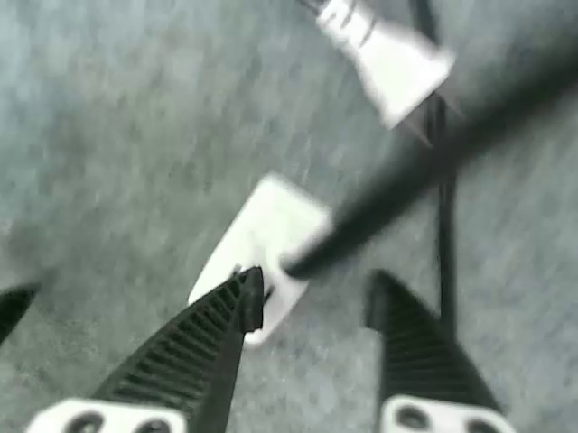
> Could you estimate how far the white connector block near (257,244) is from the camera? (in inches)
I'd estimate 5.8in.
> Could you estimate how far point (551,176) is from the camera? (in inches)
I'd estimate 5.6in.
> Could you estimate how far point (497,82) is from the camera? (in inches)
I'd estimate 5.4in.
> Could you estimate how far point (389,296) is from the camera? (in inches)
I'd estimate 4.5in.
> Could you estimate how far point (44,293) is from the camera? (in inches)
I'd estimate 6.0in.
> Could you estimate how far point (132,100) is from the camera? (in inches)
I'd estimate 5.5in.
